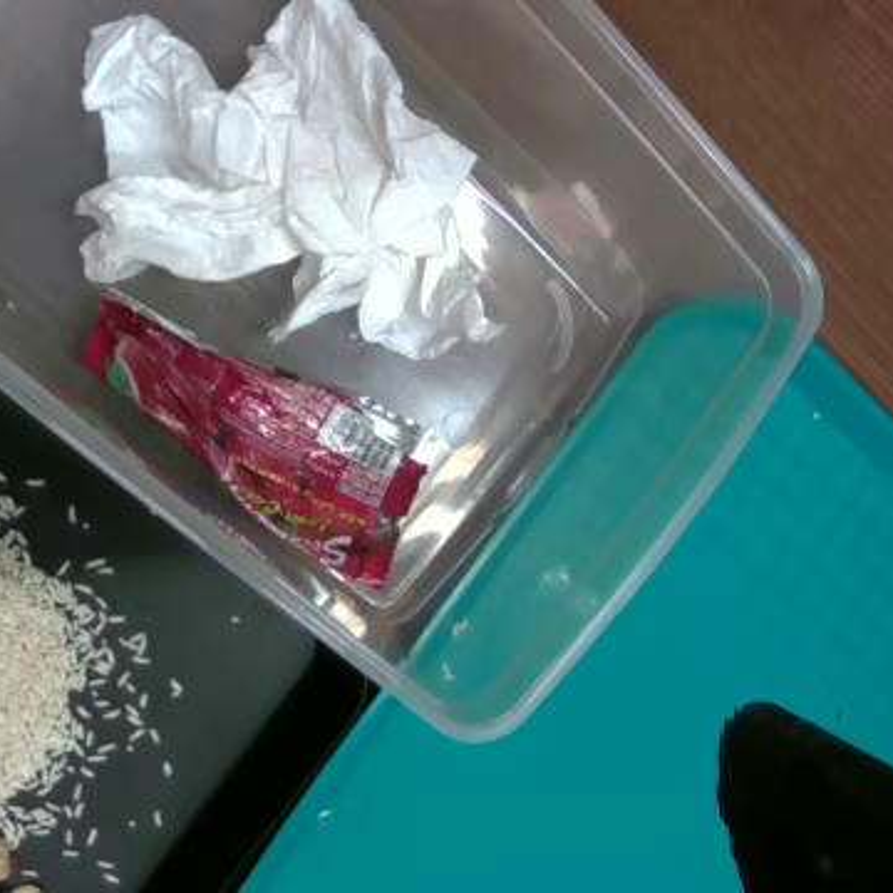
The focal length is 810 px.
lateral and vertical end effector move to the white napkin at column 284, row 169 ... Left: 18 mm; up: 39 mm.
remaining TCP advance to the white napkin ... 204 mm.
the red wrapper lateral offset from the gripper axis ... Left: 13 mm.
end effector to the red wrapper axial ... 203 mm.
